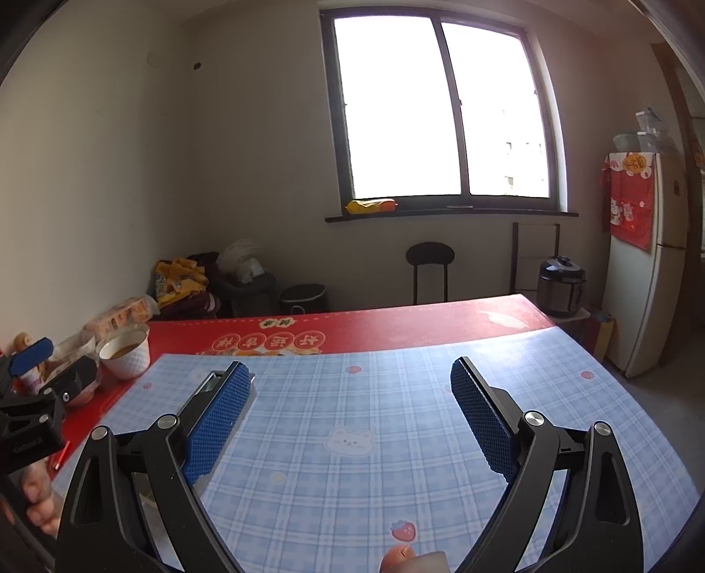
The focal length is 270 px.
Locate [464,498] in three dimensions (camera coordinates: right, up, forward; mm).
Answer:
(128, -225, 215)

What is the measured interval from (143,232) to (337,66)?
52.21 inches

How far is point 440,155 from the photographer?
1.324 m

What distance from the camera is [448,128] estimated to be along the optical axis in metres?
1.263

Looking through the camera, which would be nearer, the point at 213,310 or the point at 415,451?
the point at 415,451

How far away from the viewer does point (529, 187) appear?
1.338 metres

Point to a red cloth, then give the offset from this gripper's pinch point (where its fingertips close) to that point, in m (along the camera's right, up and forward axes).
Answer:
(396,326), offset (0.112, -0.041, 0.491)

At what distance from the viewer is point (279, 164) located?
4.141ft

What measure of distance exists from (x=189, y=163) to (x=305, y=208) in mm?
775

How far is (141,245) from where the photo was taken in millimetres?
926

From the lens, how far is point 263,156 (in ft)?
4.102

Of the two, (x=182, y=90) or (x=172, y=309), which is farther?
(x=182, y=90)

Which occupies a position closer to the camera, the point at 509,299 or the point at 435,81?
the point at 509,299

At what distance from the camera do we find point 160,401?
40.7 centimetres

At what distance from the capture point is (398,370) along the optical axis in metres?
0.468

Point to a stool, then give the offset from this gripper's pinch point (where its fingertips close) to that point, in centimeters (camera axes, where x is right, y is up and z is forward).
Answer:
(430, 254), offset (40.4, 22.5, 115.4)

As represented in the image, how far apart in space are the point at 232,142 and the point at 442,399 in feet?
4.932

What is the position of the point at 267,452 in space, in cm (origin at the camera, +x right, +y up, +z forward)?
(-10.8, -21.7, 31.3)

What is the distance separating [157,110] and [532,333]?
175.3cm

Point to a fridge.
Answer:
(647,265)
